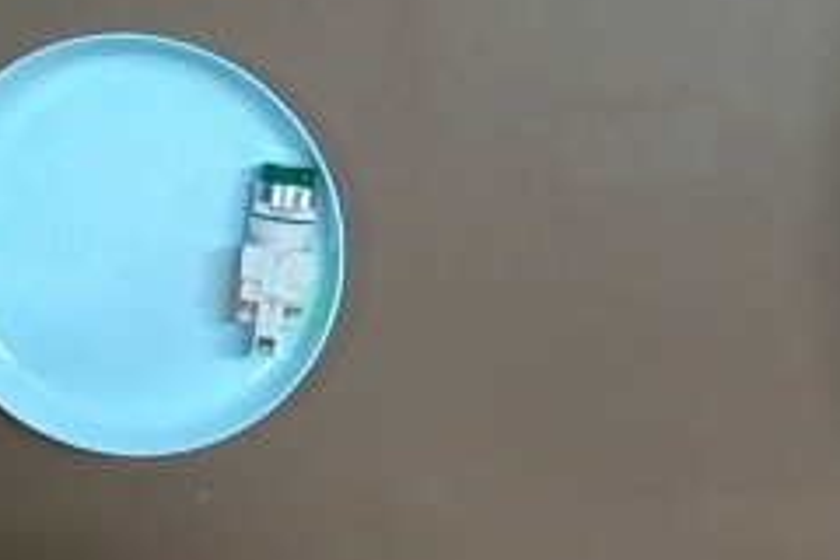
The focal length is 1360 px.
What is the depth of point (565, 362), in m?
0.625
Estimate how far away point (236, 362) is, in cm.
61.5
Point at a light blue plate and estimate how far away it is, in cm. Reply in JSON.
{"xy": [82, 215], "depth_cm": 59.6}
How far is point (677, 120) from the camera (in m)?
0.598
